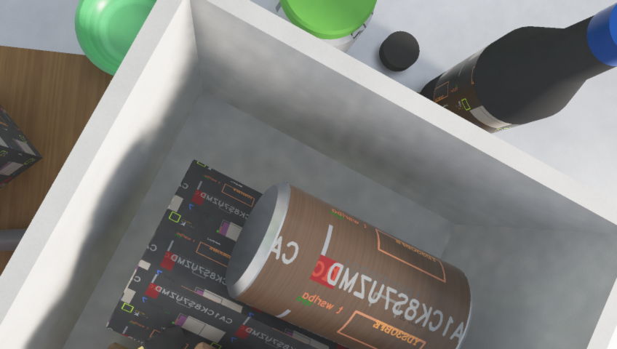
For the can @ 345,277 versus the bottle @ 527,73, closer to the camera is the can.
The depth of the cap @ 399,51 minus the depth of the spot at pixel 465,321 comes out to 18.7 cm.
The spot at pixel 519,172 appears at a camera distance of 27.7 cm.
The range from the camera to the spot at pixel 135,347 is 45.1 cm.
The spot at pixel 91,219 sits 30.4 cm from the camera.
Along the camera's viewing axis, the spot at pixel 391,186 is 47.4 cm out.
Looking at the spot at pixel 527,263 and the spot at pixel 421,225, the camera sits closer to the spot at pixel 527,263.
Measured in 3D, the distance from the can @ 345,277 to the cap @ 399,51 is 26.4 cm.
